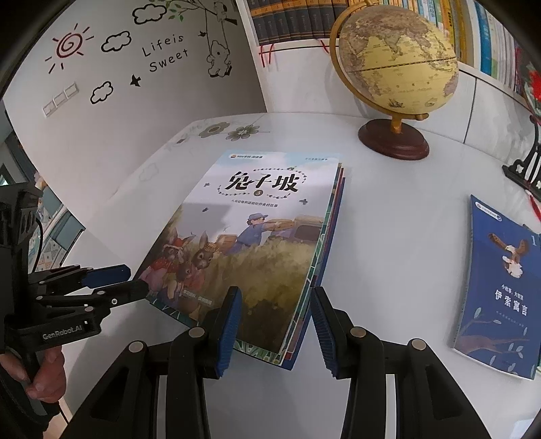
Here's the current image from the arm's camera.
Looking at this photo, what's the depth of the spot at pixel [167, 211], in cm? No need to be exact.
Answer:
31 centimeters
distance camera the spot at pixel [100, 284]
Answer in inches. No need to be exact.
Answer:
6 inches
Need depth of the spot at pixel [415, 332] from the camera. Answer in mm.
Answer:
137 millimeters
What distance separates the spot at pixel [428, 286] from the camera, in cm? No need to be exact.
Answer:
16 centimeters
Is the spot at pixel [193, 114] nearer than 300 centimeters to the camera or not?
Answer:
yes
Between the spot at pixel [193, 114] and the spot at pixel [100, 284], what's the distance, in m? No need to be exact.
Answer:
1.75 meters
